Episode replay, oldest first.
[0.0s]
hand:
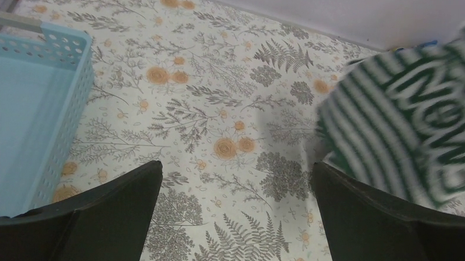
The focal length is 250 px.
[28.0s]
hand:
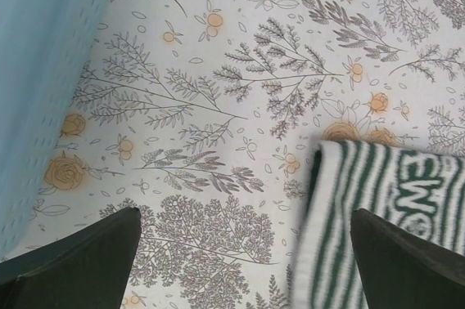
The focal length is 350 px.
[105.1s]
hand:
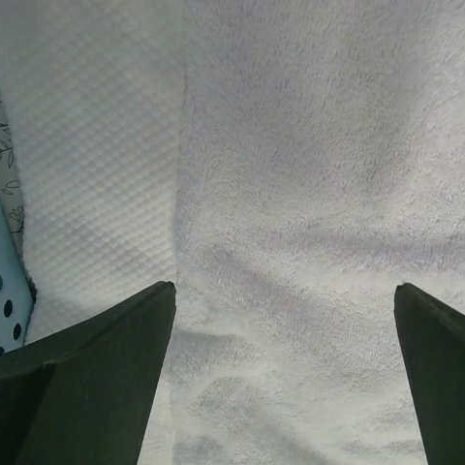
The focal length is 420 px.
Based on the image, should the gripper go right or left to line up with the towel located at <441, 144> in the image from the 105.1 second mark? right
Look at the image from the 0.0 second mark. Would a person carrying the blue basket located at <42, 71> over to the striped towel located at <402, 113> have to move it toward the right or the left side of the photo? right
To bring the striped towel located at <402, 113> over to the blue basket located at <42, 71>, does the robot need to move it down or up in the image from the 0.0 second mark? up
